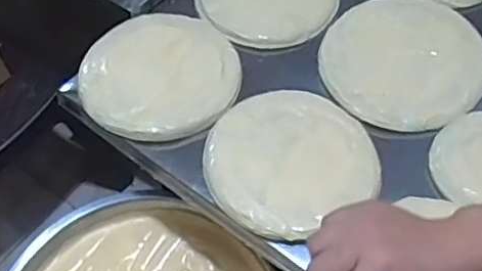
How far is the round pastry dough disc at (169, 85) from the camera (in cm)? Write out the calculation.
Endpoints: (76, 78), (242, 78)
Actual size ≈ 21.2 cm
Size in pixels = 242 − 76 = 166 px
Focal length ≈ 610 px
Distance from the camera = focal length × actual size / size in pixels = 610 × 21.2 / 166 = 77.9 cm
